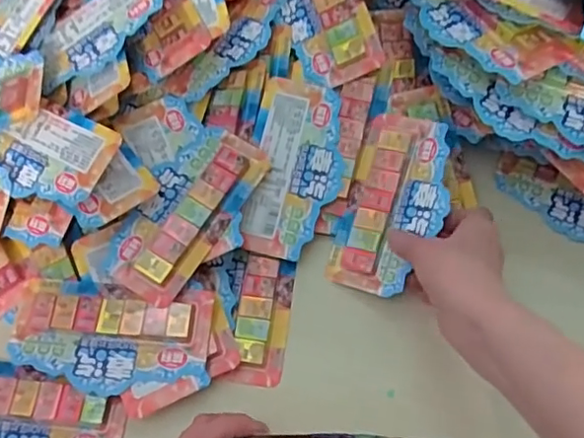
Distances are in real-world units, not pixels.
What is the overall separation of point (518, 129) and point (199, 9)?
0.277 metres

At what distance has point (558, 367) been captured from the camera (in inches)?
11.30

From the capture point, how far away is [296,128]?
46.7cm

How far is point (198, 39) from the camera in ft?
1.541

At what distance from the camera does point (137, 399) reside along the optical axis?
1.327 feet

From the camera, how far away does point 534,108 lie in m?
0.414

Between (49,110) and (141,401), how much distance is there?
236 millimetres

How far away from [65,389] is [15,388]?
0.121ft

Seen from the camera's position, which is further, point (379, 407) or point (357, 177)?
point (357, 177)

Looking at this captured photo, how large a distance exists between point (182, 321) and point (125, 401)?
68 millimetres

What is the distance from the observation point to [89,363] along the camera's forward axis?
0.412 metres

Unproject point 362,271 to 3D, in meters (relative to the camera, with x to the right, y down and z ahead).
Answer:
(0.055, 0.041, 0.443)

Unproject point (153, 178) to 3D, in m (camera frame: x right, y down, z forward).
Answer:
(-0.107, -0.032, 0.437)

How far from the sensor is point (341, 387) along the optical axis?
42.5 centimetres

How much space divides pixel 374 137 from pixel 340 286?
12.8 centimetres

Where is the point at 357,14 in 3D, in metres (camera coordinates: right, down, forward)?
(0.055, -0.172, 0.476)

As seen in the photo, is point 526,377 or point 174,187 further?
point 174,187

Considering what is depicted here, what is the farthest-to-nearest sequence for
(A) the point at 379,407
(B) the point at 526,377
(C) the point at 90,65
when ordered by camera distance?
(C) the point at 90,65, (A) the point at 379,407, (B) the point at 526,377

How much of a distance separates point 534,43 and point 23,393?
1.475 feet

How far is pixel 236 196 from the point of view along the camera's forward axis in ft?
1.461

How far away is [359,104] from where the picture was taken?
1.550 ft

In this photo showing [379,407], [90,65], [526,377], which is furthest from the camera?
[90,65]

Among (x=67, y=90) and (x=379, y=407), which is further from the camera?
(x=67, y=90)
